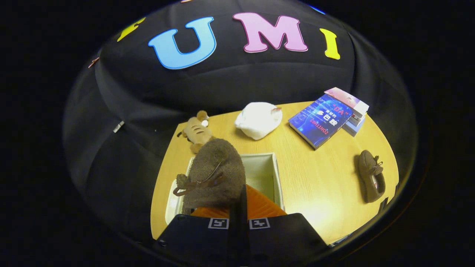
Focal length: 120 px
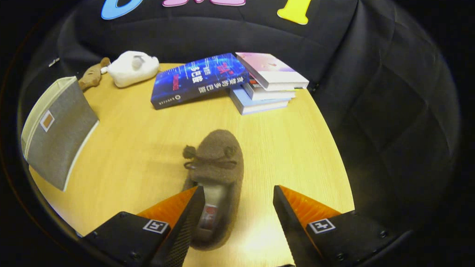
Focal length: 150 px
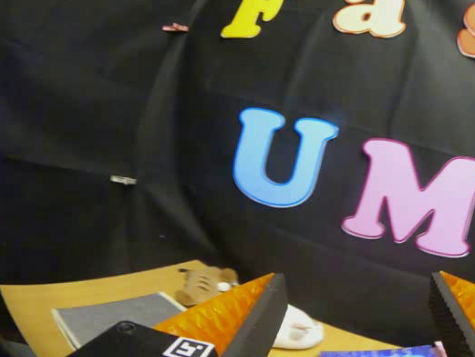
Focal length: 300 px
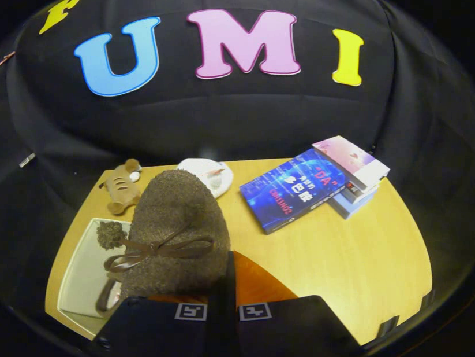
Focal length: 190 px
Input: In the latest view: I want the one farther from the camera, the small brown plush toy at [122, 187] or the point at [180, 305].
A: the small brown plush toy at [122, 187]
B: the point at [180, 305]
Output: A
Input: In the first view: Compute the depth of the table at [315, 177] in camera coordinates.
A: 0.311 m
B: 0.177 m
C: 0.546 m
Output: A
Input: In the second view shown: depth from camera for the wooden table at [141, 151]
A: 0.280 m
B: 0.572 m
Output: A
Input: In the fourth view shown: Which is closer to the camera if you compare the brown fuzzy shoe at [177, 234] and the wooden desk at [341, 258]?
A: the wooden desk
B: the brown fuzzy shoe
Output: B
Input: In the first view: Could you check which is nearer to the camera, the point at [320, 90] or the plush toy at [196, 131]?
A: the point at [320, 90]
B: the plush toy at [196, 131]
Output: B
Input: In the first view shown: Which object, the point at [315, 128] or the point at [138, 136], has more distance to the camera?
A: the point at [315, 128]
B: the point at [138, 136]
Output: B
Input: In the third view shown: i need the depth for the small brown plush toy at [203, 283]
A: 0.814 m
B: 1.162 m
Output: A
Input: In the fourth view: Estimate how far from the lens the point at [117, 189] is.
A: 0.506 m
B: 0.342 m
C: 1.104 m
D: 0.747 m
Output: A
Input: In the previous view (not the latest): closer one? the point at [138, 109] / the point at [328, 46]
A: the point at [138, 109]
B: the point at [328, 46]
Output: B
